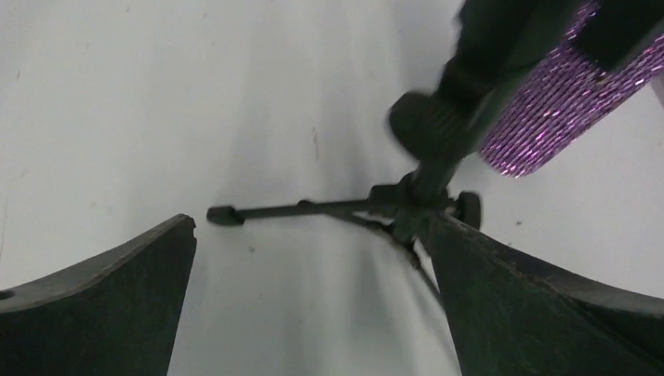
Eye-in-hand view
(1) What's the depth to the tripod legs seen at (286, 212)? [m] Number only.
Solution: 0.233
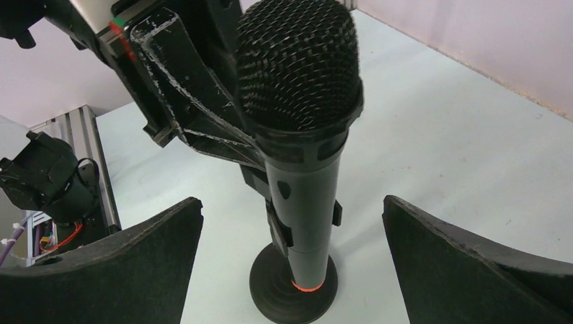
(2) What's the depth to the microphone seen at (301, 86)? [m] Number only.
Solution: 0.098
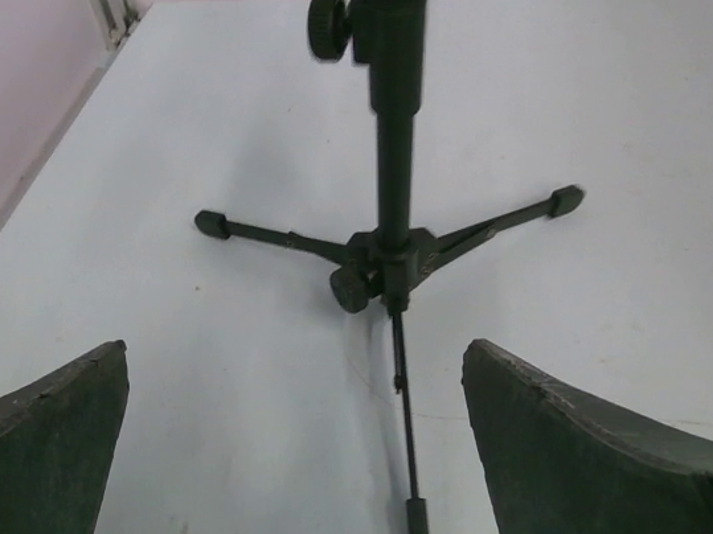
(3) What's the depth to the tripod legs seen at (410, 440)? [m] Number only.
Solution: 0.234
